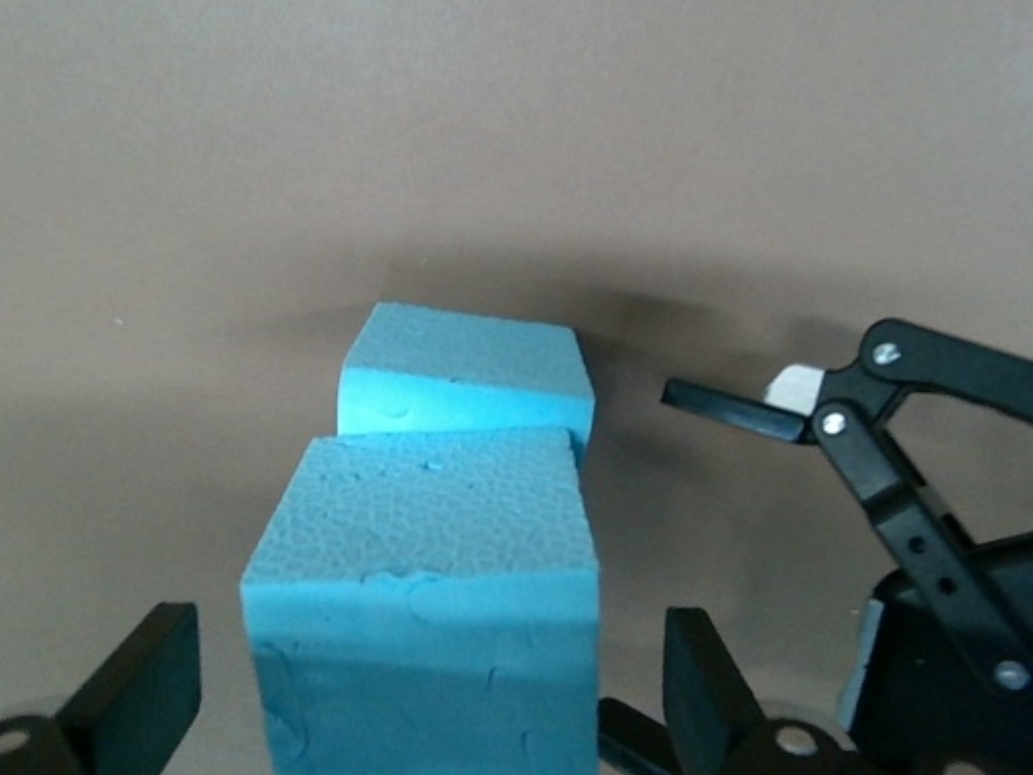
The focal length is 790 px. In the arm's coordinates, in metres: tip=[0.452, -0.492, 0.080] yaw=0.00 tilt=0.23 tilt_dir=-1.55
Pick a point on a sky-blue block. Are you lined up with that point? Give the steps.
Sky-blue block: pixel (421, 586)
Going straight down, the gripper lands at: (434, 624)
Error right in the picture ≈ 0.001 m
Error up in the picture ≈ 0.035 m
Picture right, in the arm's axes = (cos(yaw), sin(yaw)) = (cos(0.00), sin(0.00)) = (1.000, 0.000)
Picture up, in the arm's axes = (-sin(yaw), cos(yaw)) = (0.000, 1.000)
Move = error right · picture right + error up · picture up = 0.001 · (1.000, 0.000) + 0.035 · (0.000, 1.000) = (0.001, 0.035) m
Target = tip + move = (0.452, -0.492) + (0.001, 0.035) = (0.453, -0.457) m
Distance to move = √(0.001² + 0.035²) = 0.035 m
Lined up (within 0.02 m)? 0.035 ≥ 0.02, so no
